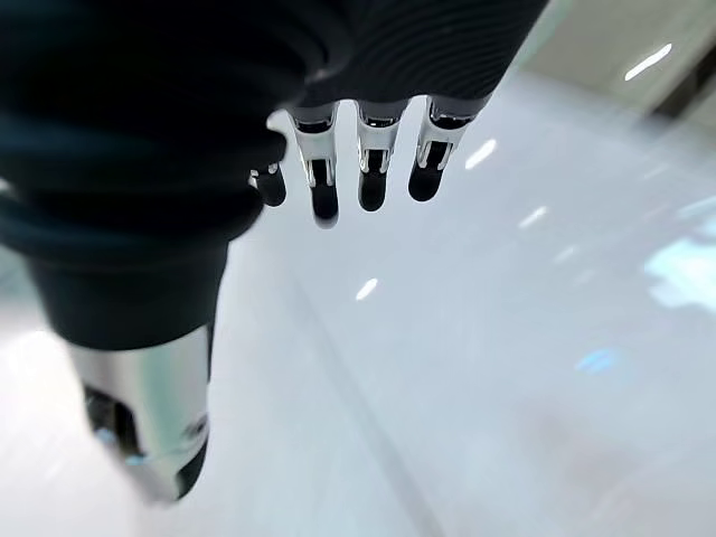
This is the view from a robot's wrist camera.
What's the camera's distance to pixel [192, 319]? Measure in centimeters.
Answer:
It's roughly 7.7 centimeters from the lens.
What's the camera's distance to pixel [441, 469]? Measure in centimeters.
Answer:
It's roughly 50.1 centimeters from the lens.
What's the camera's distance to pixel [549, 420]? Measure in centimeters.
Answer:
It's roughly 43.9 centimeters from the lens.
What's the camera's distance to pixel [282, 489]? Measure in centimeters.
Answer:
It's roughly 54.6 centimeters from the lens.
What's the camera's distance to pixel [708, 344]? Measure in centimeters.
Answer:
It's roughly 36.0 centimeters from the lens.
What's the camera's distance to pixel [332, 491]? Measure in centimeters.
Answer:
It's roughly 53.5 centimeters from the lens.
